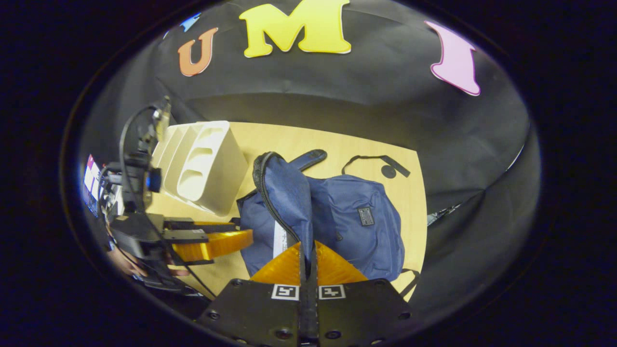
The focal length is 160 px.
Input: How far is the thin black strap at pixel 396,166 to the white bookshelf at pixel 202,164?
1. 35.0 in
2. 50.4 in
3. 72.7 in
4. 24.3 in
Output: 4. 24.3 in
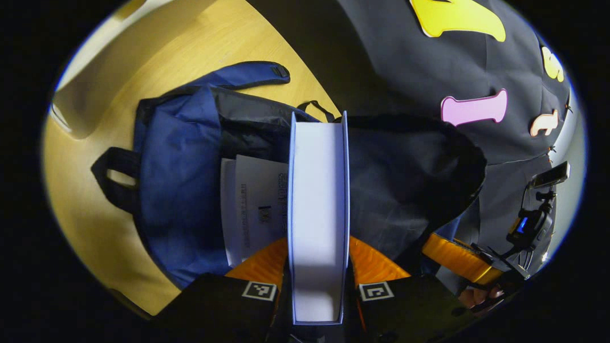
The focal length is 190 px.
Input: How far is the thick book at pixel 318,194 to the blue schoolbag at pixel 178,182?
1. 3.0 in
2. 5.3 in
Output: 2. 5.3 in
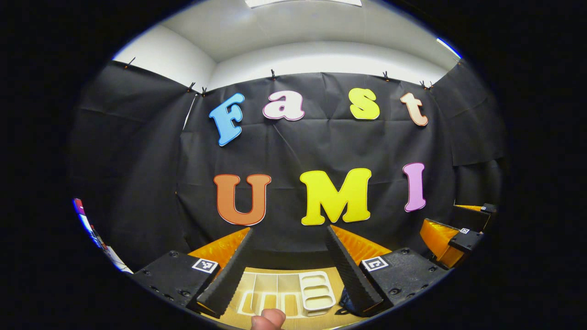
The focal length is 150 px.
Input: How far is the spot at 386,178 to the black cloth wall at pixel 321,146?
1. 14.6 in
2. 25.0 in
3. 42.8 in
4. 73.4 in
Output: 1. 14.6 in
